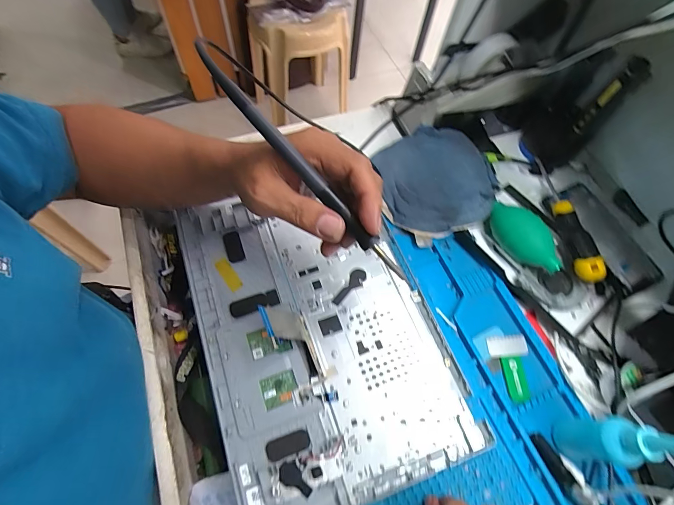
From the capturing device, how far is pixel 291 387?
1.155ft

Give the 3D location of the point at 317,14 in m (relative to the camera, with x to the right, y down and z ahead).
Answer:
(-0.066, -0.798, 1.187)

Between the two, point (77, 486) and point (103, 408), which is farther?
point (103, 408)

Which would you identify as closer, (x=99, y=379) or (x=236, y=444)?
(x=99, y=379)

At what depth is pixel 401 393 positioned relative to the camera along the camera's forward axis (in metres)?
0.351

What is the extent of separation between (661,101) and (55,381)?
0.671 m

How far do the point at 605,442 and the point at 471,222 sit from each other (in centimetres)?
24.0

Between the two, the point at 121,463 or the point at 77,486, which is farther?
the point at 121,463

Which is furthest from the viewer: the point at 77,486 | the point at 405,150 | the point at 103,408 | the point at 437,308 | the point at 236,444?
the point at 405,150

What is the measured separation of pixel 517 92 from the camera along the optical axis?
0.475 metres

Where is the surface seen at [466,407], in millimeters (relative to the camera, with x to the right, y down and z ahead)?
(127, 152, 348)

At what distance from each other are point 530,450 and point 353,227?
28.2cm

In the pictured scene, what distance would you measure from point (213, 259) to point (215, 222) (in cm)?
5.1

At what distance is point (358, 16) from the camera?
47.73 inches

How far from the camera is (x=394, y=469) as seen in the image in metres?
0.324

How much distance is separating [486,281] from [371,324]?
0.152 meters

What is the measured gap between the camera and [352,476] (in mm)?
320

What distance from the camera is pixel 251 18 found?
4.025ft

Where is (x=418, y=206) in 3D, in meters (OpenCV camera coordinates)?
(0.103, -0.059, 0.449)

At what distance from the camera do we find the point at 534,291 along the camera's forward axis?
15.77 inches

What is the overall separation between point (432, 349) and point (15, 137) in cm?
42.7

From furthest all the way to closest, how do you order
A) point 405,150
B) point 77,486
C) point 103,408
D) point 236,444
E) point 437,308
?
point 405,150, point 437,308, point 236,444, point 103,408, point 77,486

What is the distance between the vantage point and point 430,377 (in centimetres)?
35.6
